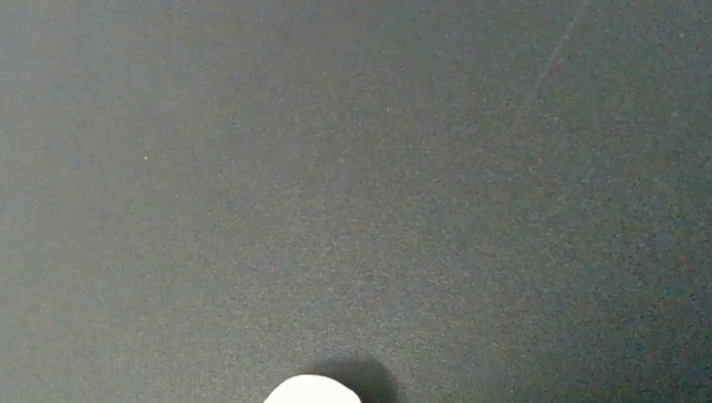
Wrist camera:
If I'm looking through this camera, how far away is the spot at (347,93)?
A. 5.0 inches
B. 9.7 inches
A

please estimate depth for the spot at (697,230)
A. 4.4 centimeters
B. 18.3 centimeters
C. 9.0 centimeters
C

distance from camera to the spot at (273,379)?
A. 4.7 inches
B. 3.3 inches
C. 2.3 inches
A

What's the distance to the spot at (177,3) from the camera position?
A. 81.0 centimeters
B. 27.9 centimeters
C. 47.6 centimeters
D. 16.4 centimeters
D

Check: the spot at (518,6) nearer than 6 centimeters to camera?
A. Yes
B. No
B

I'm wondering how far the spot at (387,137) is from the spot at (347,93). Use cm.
1.5 centimeters

